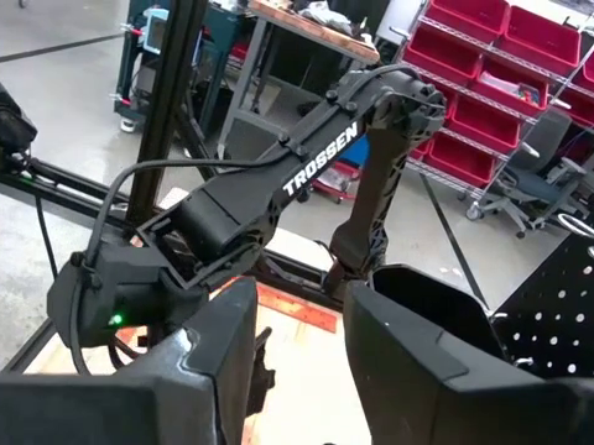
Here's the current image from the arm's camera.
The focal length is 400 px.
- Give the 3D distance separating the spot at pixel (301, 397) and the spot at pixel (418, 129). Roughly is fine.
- ~36 cm.
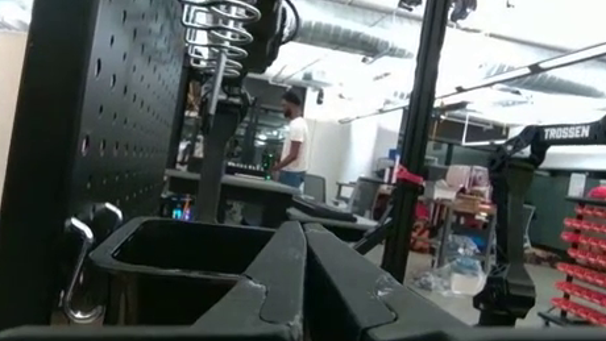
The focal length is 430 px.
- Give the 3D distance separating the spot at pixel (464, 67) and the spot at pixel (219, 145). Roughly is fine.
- ~453 cm.
